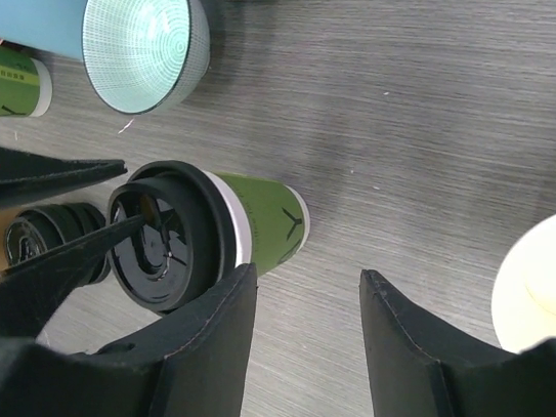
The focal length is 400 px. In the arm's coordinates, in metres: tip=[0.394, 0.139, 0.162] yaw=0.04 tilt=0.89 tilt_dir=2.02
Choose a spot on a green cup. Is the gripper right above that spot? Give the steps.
Green cup: pixel (17, 80)
Spot straight below the gripper: (401, 240)
Gap right in the image ≈ -0.373 m
Gap up in the image ≈ 0.142 m
Image right, in the arm's axes = (cos(yaw), sin(yaw)) = (cos(0.04), sin(0.04)) = (0.999, 0.040)
Image up, in the arm's axes = (-sin(yaw), cos(yaw)) = (-0.040, 0.999)
Move = gap right × image right + gap up × image up = -0.373 × (0.999, 0.040) + 0.142 × (-0.040, 0.999) = (-0.378, 0.127) m
Target = tip + move = (0.394, 0.139) + (-0.378, 0.127) = (0.016, 0.266) m
Length of the move = √((-0.378)² + 0.127²) = 0.399 m
Lined up (within 0.02 m)? 0.399 ≥ 0.02, so no
